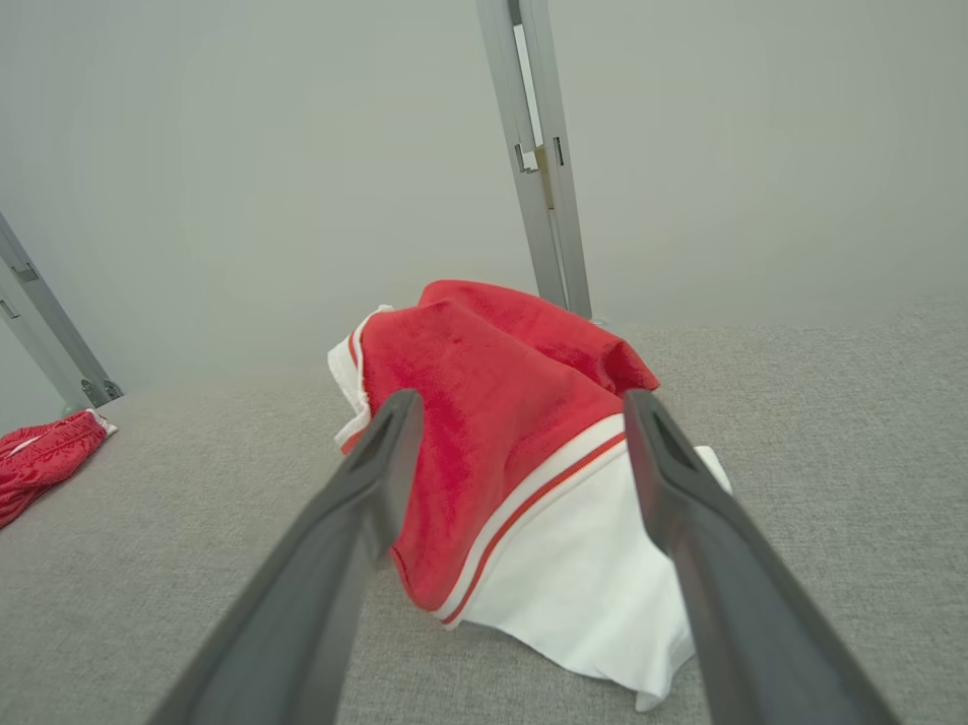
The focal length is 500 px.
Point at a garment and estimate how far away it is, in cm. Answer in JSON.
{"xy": [507, 436], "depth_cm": 19.9}
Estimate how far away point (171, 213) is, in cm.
80.7
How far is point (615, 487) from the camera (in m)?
0.22
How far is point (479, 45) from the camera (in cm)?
60.7
